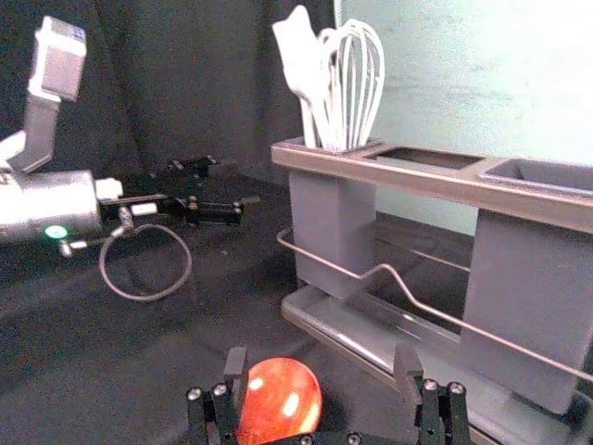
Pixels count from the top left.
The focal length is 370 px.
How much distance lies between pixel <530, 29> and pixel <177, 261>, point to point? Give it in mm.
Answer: ~667 mm
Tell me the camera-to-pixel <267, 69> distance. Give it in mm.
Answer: ~828 mm
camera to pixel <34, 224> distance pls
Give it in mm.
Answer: ~302 mm
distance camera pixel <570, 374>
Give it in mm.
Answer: ~179 mm
